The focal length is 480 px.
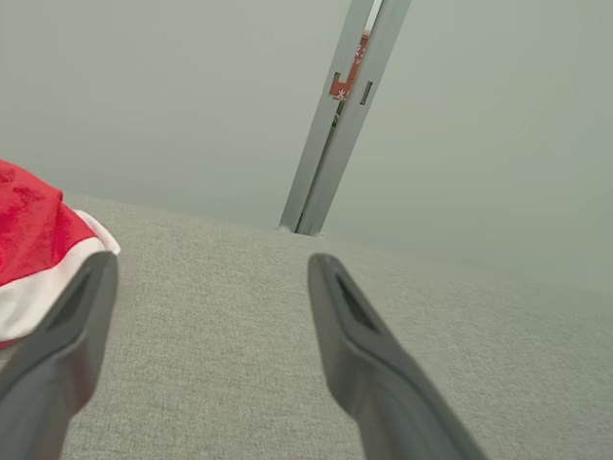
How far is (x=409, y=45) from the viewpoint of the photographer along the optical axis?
0.744 m

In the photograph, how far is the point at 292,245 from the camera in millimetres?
477

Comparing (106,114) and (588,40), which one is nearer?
(106,114)

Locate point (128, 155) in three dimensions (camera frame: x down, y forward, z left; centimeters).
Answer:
(-12.0, 71.6, 27.8)

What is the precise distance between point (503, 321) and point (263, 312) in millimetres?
233

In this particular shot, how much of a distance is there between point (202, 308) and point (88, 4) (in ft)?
1.702

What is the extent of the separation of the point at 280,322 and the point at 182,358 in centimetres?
8.6

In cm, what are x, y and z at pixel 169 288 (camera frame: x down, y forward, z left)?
(4.3, 33.4, 9.9)

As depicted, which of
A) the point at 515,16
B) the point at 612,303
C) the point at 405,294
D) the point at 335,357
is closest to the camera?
the point at 335,357

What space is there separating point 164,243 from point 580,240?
83.9 cm

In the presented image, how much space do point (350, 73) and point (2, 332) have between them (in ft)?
2.100

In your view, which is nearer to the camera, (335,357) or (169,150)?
(335,357)

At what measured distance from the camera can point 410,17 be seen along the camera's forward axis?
0.726m

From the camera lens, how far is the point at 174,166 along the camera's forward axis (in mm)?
741

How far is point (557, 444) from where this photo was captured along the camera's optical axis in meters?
0.331

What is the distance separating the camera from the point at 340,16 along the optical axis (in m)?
0.702

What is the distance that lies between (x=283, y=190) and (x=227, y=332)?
508 millimetres

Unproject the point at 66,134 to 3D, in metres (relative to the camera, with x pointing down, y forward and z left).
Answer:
(-0.150, 0.678, 0.367)

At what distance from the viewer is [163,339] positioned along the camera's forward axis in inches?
11.23

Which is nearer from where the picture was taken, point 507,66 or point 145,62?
point 145,62

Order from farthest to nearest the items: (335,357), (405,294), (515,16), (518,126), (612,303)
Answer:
1. (518,126)
2. (515,16)
3. (612,303)
4. (405,294)
5. (335,357)

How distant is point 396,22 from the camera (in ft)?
2.382

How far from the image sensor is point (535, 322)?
48.9 centimetres
